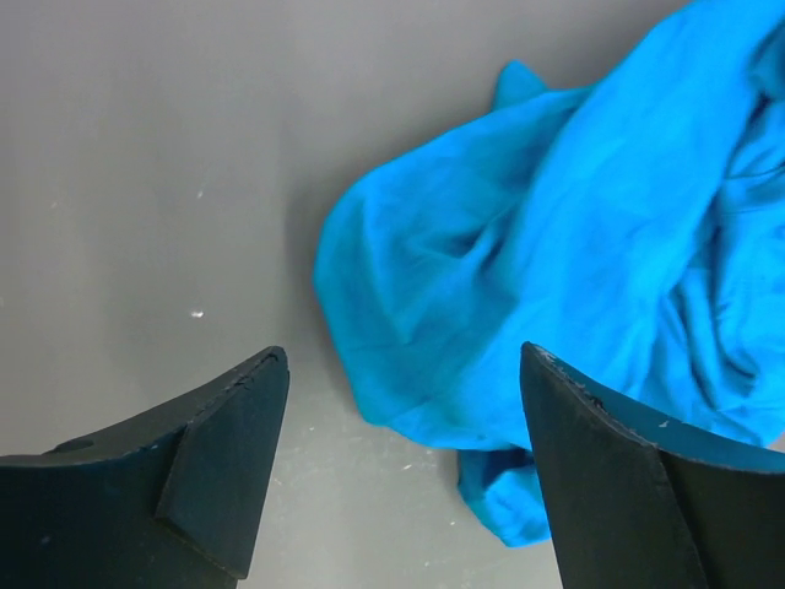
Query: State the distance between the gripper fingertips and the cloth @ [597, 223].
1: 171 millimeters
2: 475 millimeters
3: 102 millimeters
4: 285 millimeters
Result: 3
